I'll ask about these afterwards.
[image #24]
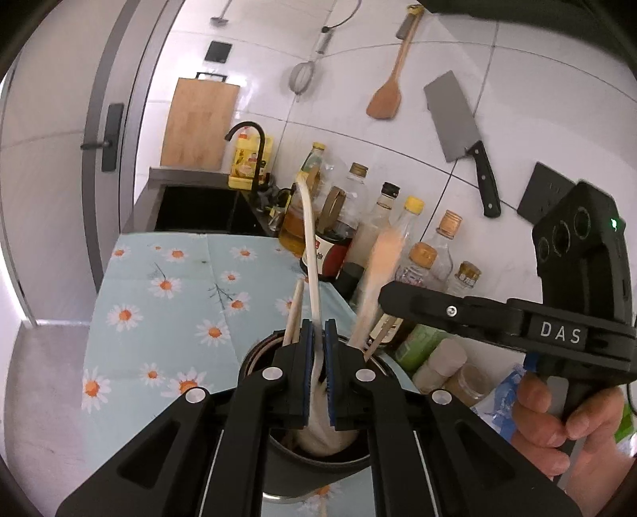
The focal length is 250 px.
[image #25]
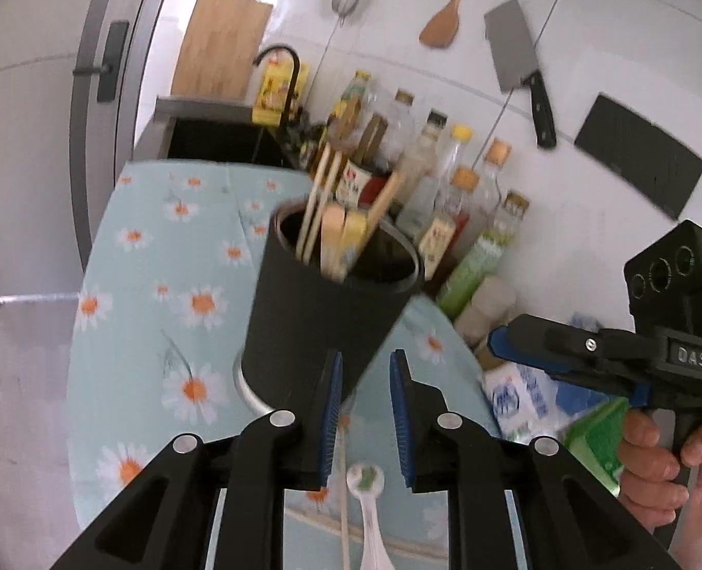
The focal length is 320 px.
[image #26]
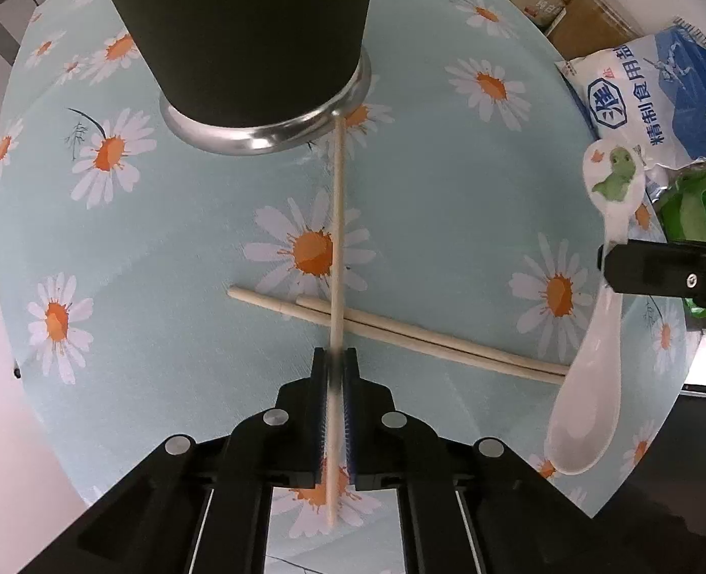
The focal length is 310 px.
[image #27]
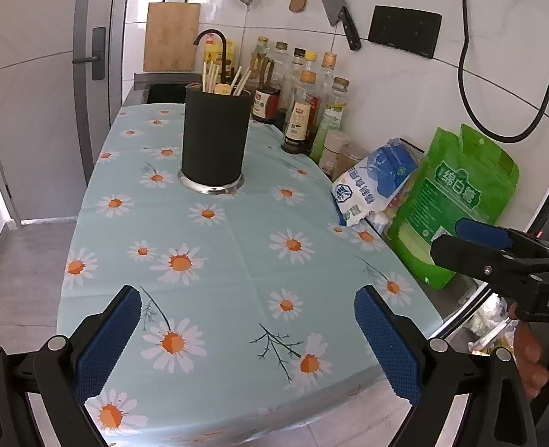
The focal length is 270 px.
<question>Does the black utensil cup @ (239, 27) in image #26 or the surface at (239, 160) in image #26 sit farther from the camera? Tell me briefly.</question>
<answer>The surface at (239, 160) in image #26 lies farther out.</answer>
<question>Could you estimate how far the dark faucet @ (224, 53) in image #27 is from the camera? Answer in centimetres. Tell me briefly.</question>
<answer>Maybe 100.9 cm.</answer>
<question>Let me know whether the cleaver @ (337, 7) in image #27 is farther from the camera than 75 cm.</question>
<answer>No.</answer>
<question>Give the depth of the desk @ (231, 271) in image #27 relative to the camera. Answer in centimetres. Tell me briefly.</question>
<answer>It's 31.3 cm away.</answer>
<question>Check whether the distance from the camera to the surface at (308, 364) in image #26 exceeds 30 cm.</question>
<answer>No.</answer>
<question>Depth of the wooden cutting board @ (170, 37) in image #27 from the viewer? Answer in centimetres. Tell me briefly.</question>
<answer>96.1 cm or so.</answer>
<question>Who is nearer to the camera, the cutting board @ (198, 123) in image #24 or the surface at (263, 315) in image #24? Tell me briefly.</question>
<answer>The closer one is the surface at (263, 315) in image #24.</answer>
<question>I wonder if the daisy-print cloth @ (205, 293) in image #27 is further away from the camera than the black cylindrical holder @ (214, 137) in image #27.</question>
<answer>No.</answer>
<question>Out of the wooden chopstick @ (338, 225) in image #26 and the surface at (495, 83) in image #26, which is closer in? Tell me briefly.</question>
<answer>The wooden chopstick @ (338, 225) in image #26 is the nearer one.</answer>
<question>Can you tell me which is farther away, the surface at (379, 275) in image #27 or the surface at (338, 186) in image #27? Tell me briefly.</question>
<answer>I'd go with the surface at (338, 186) in image #27.</answer>
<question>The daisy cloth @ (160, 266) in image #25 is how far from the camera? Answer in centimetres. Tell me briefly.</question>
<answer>Maybe 33.5 cm.</answer>
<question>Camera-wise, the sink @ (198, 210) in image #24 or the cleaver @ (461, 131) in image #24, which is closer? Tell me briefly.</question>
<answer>Going with the cleaver.</answer>
